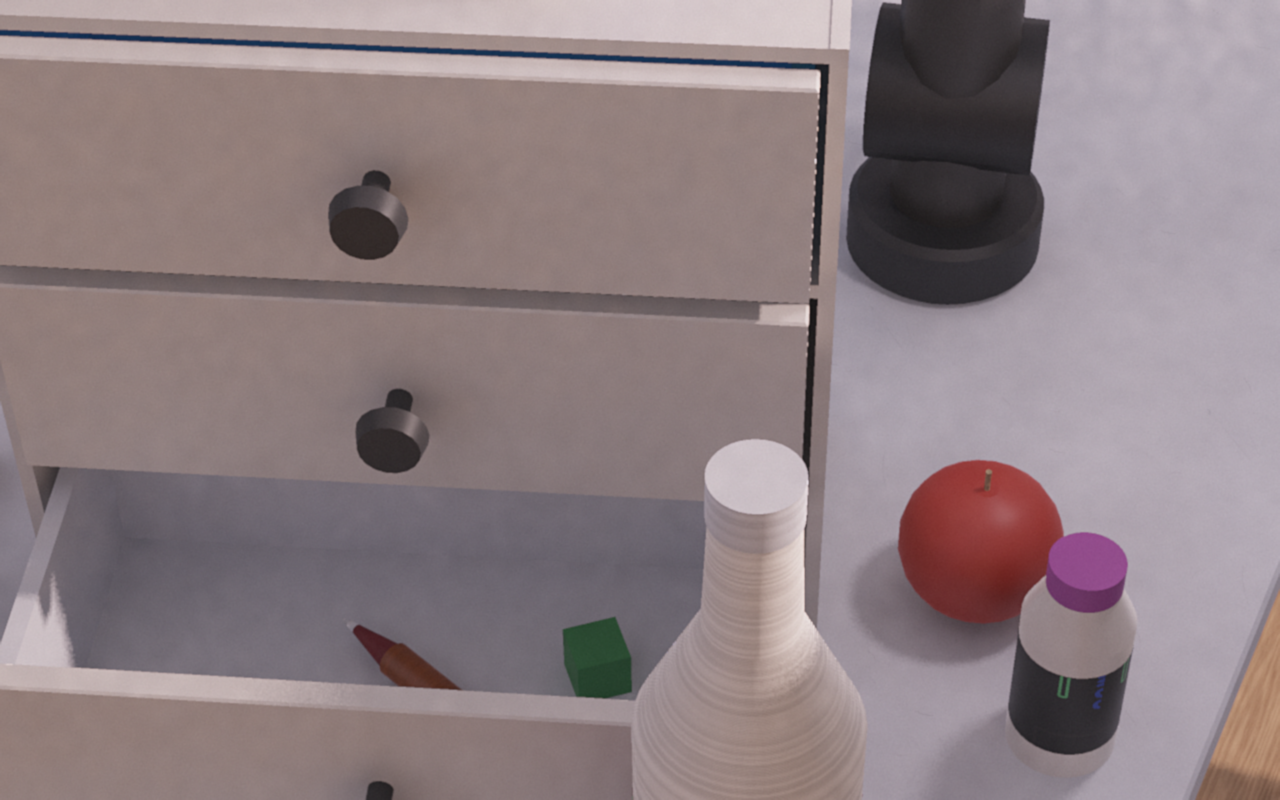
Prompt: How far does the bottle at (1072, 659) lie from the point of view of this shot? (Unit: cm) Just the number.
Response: 99.8

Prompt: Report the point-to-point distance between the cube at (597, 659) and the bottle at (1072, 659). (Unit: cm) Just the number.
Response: 19.2

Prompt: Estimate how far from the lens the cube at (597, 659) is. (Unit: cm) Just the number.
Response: 105.4

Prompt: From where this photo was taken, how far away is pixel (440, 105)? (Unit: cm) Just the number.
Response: 87.8

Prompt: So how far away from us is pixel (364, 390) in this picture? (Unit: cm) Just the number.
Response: 97.7

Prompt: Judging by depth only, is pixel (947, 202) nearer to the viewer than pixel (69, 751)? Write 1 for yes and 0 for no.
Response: 0

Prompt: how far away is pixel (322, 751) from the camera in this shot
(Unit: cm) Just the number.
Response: 96.6

